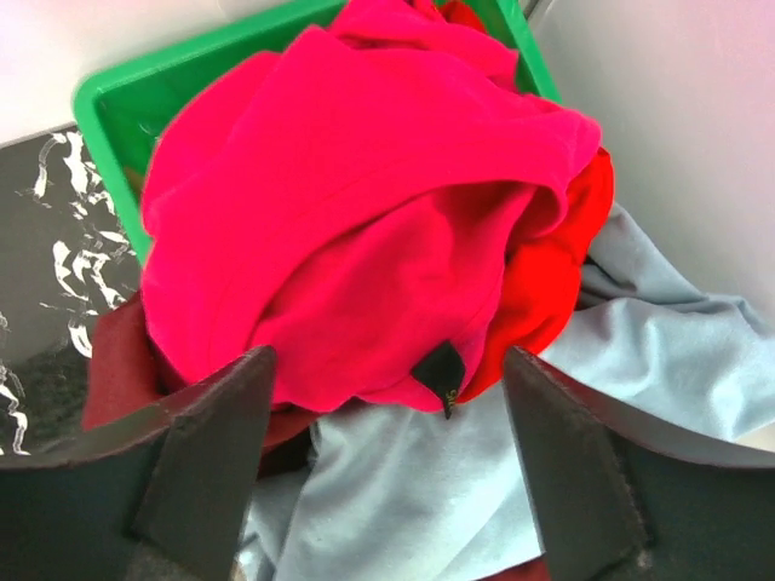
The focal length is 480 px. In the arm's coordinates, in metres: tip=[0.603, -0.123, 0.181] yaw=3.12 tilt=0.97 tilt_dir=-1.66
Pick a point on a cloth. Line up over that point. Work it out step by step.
Cloth: pixel (337, 233)
Spot straight below the gripper: (385, 356)
Offset right in the picture ~ -0.015 m
Offset up in the picture ~ 0.040 m
Picture right, in the arm's axes = (cos(yaw), sin(yaw)) = (cos(3.12), sin(3.12)) = (-1.000, 0.022)
Picture up, in the arm's axes = (-sin(yaw), cos(yaw)) = (-0.022, -1.000)
Move = offset right * picture right + offset up * picture up = -0.015 * (-1.000, 0.022) + 0.040 * (-0.022, -1.000) = (0.014, -0.040) m
Goal = tip + move = (0.603, -0.123) + (0.014, -0.040) = (0.617, -0.163) m
Distance to move = sqrt(0.014**2 + (-0.040)**2) = 0.042 m
Lined up already (within 0.02 m)? 0.042 >= 0.02, so no
